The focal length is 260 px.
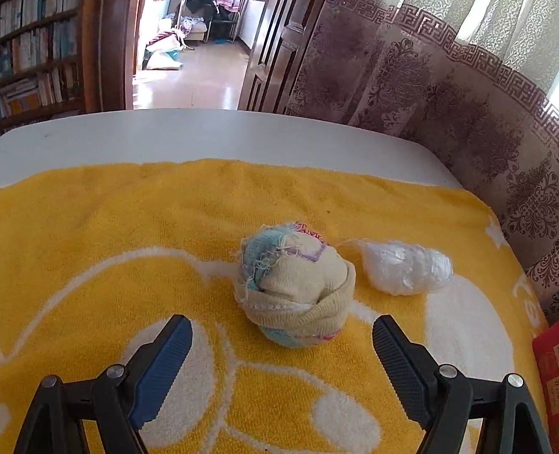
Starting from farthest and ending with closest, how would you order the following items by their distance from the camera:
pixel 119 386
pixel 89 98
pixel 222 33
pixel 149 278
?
pixel 222 33 → pixel 89 98 → pixel 149 278 → pixel 119 386

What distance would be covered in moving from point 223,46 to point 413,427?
4411mm

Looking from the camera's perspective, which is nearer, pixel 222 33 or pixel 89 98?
pixel 89 98

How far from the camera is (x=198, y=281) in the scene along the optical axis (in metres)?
0.151

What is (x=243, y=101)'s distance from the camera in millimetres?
1411

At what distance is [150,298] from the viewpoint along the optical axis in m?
0.134

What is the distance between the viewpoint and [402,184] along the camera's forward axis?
0.298 metres

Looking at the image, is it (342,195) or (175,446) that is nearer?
(175,446)

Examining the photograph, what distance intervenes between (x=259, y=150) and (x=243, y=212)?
10.0 cm

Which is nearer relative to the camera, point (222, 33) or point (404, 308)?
point (404, 308)

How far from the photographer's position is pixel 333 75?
0.604m

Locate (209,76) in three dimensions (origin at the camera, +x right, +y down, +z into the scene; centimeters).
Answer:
(-70.6, -154.9, 227.0)

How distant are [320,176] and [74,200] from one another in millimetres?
229

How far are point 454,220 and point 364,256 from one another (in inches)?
7.67

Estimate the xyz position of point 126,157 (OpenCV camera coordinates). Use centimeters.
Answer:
(-14.8, -7.1, 21.7)

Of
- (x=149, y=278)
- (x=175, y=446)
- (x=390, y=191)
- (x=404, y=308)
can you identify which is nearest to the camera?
(x=175, y=446)

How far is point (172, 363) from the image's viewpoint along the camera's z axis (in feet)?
0.279

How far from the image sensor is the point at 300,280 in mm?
120

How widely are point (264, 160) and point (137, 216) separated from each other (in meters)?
0.139

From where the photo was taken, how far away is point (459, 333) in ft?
0.554

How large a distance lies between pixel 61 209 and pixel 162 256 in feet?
0.339

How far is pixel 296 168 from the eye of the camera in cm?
25.8

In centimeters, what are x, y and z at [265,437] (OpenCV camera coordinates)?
(-0.7, 10.4, 9.9)
